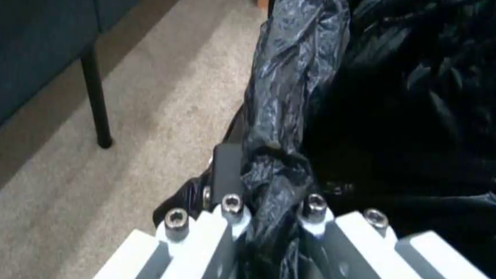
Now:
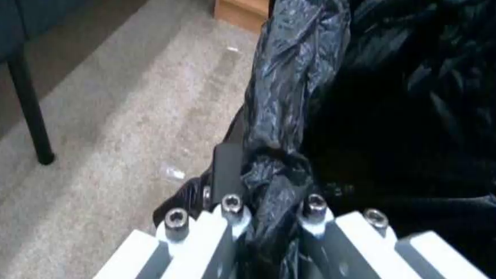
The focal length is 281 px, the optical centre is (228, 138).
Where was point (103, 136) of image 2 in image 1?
[156, 124]
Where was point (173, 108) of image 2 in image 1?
[221, 99]
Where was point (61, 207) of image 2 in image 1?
[121, 190]
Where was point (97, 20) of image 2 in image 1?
[145, 6]
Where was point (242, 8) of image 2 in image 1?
out of view
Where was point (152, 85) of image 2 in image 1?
[199, 74]
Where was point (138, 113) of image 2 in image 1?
[187, 102]
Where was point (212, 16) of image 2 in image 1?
[255, 4]
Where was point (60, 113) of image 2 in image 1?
[115, 98]
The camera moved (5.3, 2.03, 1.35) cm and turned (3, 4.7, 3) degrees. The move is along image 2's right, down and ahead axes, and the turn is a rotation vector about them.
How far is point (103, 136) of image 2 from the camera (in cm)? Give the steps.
Same point in image 1: (156, 124)
Lens distortion: small
With the camera's turn undone = (156, 124) rotated by (-3, -4.7, -3) degrees = (131, 143)
Shift in x = 131 - 103 = 28 px
Pixels from centre = 131 - 228 = -97 px
Depth = (focal length * move right - pixels from centre * move ahead) / shift = (281 * 5.3 - (-97) * 1.35) / 28 = (1489.3 - (-130.95)) / 28 = 1620.25 / 28 = 57.9 cm
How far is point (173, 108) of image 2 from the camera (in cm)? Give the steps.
Same point in image 1: (221, 99)
Lens distortion: small, but non-square pixels can throw off triangulation
Depth ~ 65.8 cm
